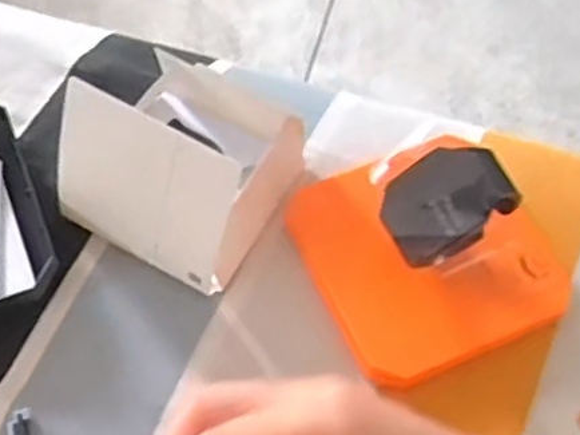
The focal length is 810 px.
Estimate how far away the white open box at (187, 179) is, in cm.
34.6
